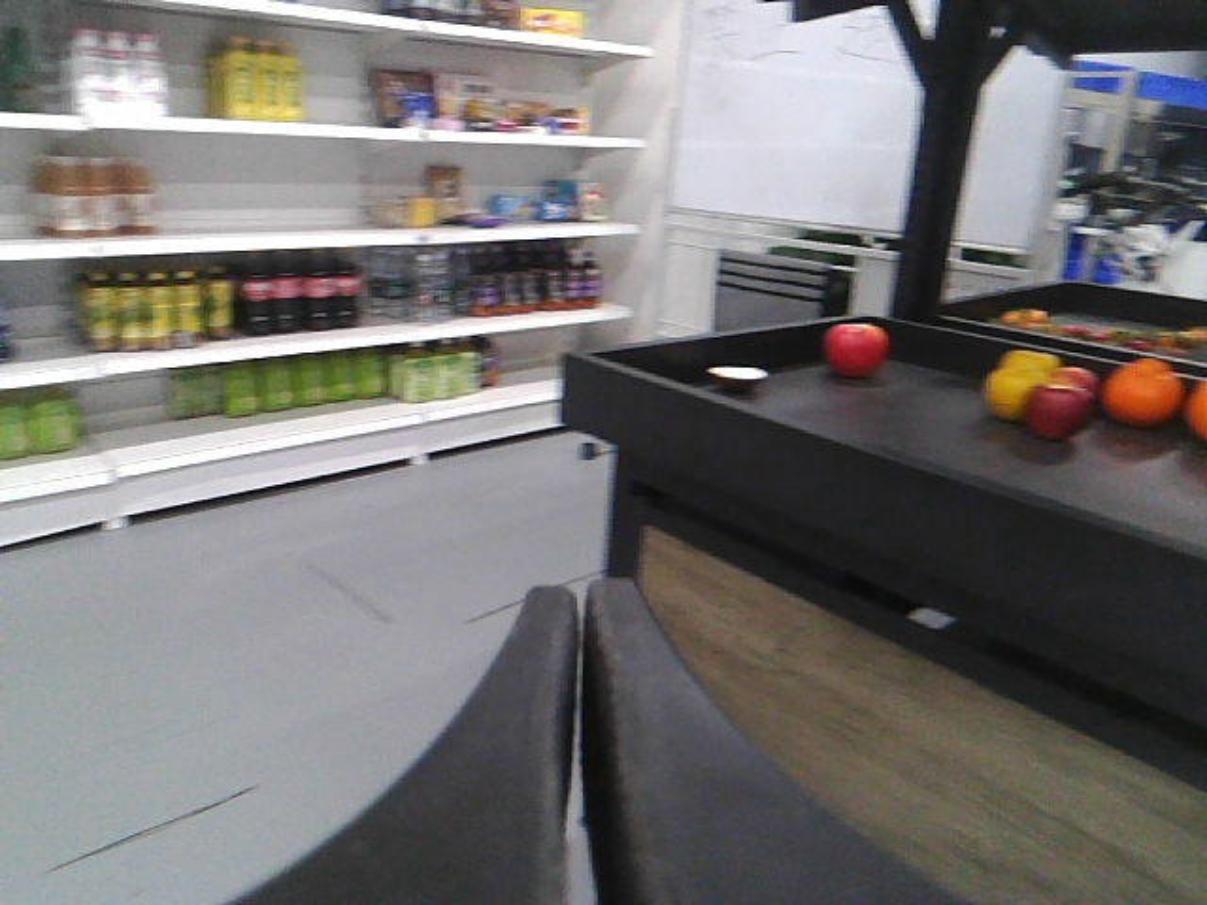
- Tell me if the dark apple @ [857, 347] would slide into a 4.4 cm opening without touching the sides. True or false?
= False.
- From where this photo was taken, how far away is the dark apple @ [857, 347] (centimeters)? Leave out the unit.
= 144.5
